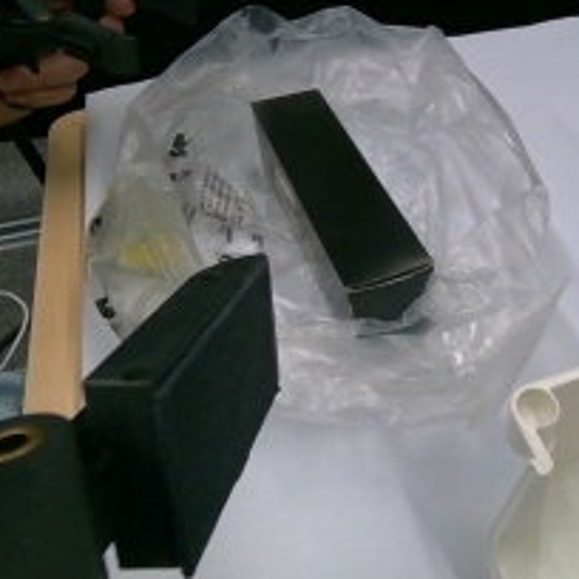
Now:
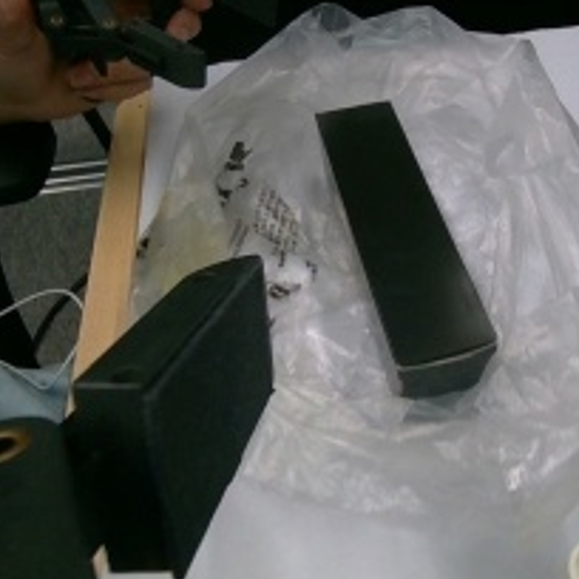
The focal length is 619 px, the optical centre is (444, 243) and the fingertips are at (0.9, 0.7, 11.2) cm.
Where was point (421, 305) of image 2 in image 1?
[362, 243]
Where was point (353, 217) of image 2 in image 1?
[296, 183]
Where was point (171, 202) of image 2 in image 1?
[121, 180]
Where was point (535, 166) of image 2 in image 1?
[451, 122]
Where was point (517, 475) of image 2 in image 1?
[462, 353]
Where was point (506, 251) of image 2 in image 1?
[435, 209]
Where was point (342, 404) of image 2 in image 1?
[299, 333]
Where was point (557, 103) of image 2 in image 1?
[465, 70]
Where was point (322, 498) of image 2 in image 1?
[288, 406]
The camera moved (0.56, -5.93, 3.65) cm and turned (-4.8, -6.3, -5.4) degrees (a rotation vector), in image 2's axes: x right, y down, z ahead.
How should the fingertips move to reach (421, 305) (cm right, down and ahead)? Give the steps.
Match in image 1: (362, 243)
Lens distortion: small
Corrected for the turn = (362, 243) rotated by (4.8, 6.3, 5.4) degrees = (433, 187)
Parallax in y = 187 - 305 = -118 px
Pixels from centre = 187 - 243 = -56 px
Depth = (focal length * move down - pixels from centre * move ahead) / parallax = (619 * (-5.93) - (-56) * 3.65) / (-118) = (-3670.67 - (-204.4)) / (-118) = -3466.27 / (-118) = 29.4 cm
Right of the camera = (x - centre x) * depth / focal length = (421 - 444) * 29.4 / 619 = -1.1 cm
Down from the camera = (y - centre y) * depth / focal length = (305 - 243) * 29.4 / 619 = 2.9 cm
From the fingertips = (right, down, depth) - fingertips = (-1.1, 2.9, 29.4) - (0.9, 0.7, 11.2) = (-2.0, 2.2, 18.2) cm
Is that point where the fingertips would close? no
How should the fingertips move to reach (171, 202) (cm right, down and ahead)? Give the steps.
Match in image 1: (121, 180)
Lens distortion: small
Corrected for the turn = (121, 180) rotated by (4.8, 6.3, 5.4) degrees = (209, 105)
Parallax in y = 105 - 202 = -97 px
Pixels from centre = 105 - 243 = -138 px
Depth = (focal length * move down - pixels from centre * move ahead) / parallax = (619 * (-5.93) - (-138) * 3.65) / (-97) = (-3670.67 - (-503.7)) / (-97) = -3166.97 / (-97) = 32.6 cm
Right of the camera = (x - centre x) * depth / focal length = (171 - 444) * 32.6 / 619 = -14.4 cm
Down from the camera = (y - centre y) * depth / focal length = (202 - 243) * 32.6 / 619 = -2.2 cm
From the fingertips = (right, down, depth) - fingertips = (-14.4, -2.2, 32.6) - (0.9, 0.7, 11.2) = (-15.3, -2.9, 21.4) cm
Is that point where the fingertips would close? no
